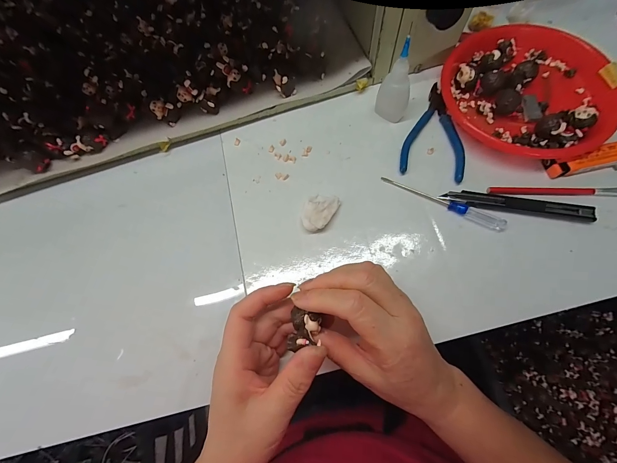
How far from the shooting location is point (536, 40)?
334mm

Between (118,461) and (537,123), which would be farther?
(118,461)

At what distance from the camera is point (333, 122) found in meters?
0.339

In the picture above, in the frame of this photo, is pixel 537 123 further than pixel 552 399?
No

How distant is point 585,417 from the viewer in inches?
22.99

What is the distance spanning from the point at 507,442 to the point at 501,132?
0.951ft

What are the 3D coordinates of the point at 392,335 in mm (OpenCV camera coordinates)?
(54, 67, 184)

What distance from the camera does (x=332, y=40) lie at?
13.64 inches

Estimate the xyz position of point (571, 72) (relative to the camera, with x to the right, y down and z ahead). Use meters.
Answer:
(0.301, -0.182, 0.329)

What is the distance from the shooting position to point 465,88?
33.4 centimetres

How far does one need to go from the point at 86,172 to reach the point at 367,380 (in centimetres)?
36.4

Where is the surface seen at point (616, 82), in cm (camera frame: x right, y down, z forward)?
(31.8, -15.4, 29.7)

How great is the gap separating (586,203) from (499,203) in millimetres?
79

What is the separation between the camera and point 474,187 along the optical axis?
300 mm

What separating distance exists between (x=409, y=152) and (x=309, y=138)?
11.3 cm

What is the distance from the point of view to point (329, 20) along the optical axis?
1.146 ft

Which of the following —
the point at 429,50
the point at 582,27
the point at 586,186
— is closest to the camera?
the point at 586,186

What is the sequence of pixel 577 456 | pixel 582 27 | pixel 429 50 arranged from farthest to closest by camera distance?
pixel 577 456, pixel 582 27, pixel 429 50

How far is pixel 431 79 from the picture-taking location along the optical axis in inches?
13.66

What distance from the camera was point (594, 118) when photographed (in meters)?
0.288

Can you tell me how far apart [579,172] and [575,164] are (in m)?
0.011

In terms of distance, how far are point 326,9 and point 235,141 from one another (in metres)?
0.199

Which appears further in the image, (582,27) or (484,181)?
(582,27)
